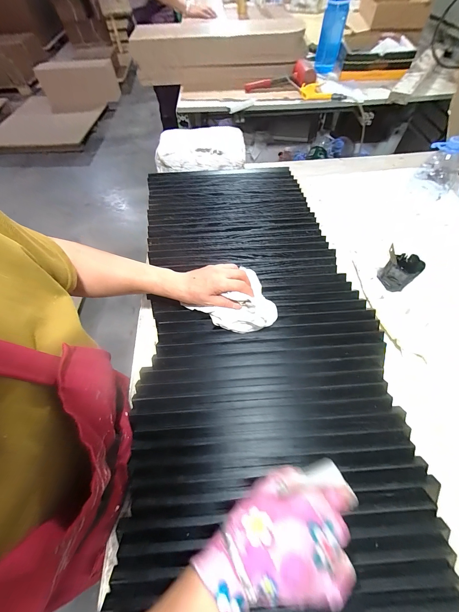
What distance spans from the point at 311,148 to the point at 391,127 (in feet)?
1.652

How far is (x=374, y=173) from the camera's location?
0.732 meters

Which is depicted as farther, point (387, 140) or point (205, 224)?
point (387, 140)

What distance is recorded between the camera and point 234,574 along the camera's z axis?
21.7cm

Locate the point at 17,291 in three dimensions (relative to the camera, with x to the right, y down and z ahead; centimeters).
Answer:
(-17.1, -1.2, 19.3)

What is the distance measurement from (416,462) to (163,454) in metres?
0.346

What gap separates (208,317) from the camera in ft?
1.436

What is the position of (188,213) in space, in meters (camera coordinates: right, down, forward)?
(-0.101, -0.229, 0.595)

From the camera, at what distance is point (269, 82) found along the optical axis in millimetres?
1180

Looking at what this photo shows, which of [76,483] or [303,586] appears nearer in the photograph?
[76,483]

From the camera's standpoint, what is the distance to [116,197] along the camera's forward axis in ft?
8.048

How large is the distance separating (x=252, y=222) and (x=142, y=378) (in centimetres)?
41.6

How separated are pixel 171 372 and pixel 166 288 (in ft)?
0.459

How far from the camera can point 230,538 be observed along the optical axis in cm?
23.3

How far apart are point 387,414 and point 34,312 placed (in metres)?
0.451

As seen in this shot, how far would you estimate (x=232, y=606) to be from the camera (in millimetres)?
205

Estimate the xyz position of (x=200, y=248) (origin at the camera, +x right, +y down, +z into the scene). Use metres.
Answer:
(-0.064, -0.128, 0.533)

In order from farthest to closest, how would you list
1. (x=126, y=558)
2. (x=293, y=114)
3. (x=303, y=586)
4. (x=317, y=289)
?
(x=293, y=114), (x=317, y=289), (x=126, y=558), (x=303, y=586)

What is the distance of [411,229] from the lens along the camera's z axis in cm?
60.6

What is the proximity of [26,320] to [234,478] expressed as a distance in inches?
11.95

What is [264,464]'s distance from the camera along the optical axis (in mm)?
325

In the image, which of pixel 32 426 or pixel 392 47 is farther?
pixel 392 47

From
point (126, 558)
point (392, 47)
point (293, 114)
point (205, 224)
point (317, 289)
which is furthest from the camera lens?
point (293, 114)
